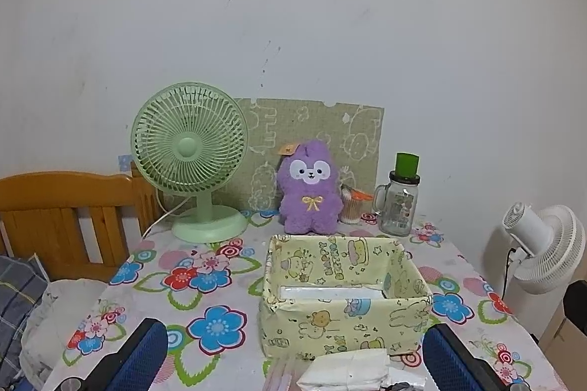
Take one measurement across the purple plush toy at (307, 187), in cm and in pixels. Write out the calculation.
Real size ≈ 12.1 cm
Opposite edges: (282, 190), (336, 185)
Size in pixels = √((336 − 282)² + (190 − 185)²) = 54 px
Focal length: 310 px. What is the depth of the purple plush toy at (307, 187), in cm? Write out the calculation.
Distance from the camera = focal length × real size / size in pixels = 310 × 12.1 / 54 = 69.5 cm
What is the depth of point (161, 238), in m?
0.629
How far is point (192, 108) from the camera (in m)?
0.472
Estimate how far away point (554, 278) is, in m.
0.612
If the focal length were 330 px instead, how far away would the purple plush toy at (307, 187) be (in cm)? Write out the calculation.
Distance from the camera = focal length × real size / size in pixels = 330 × 12.1 / 54 = 73.9 cm
